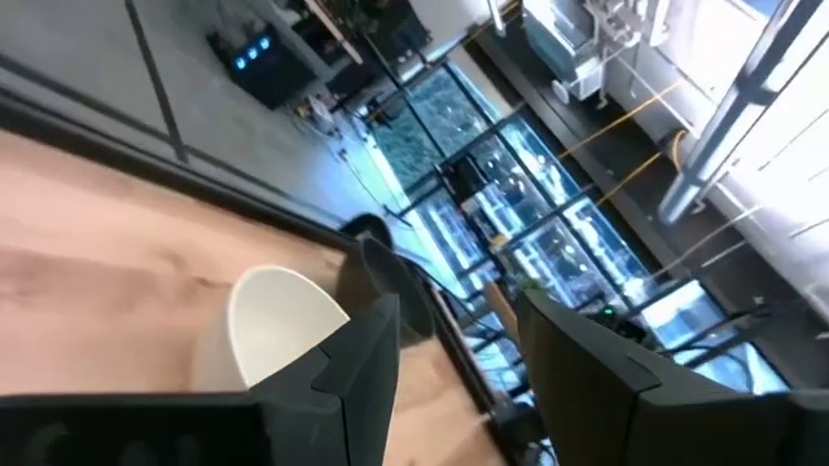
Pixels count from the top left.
fingertips to the white bowl near (280, 316) along approach axis: 20 cm
the white bowl near (280, 316) side relative to gripper (left/right): Left
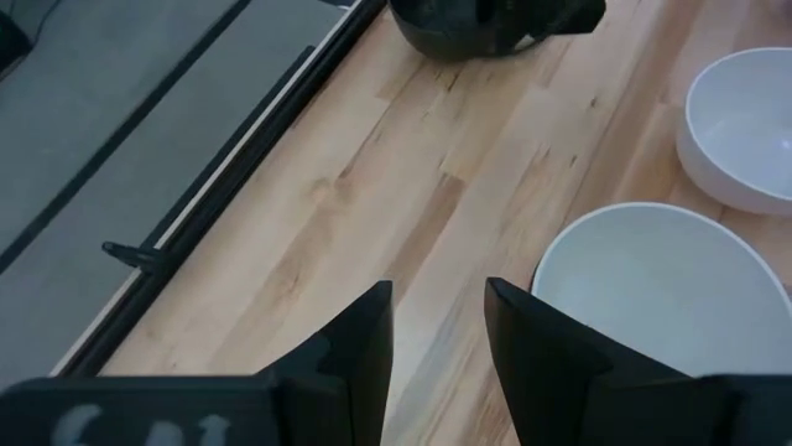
fingertips to the white bowl near (735, 129) along approach axis: 30 cm
the white bowl near (735, 129) side relative to gripper (left/right): Right
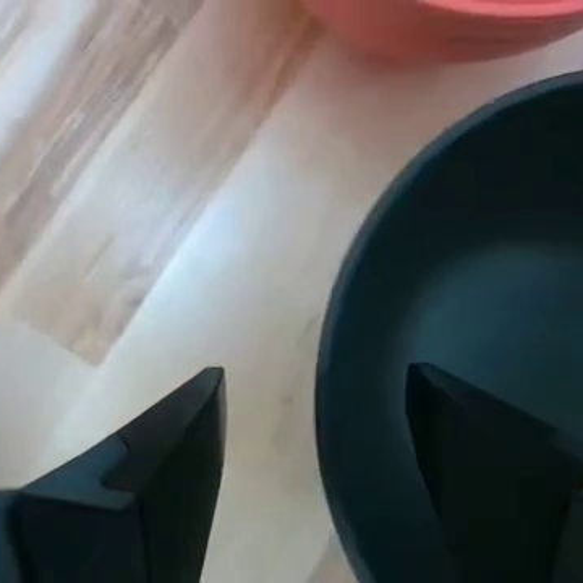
fingertips to the black bowl near (561, 269) along approach axis: 7 cm
the black bowl near (561, 269) side relative to gripper (left/right): Right
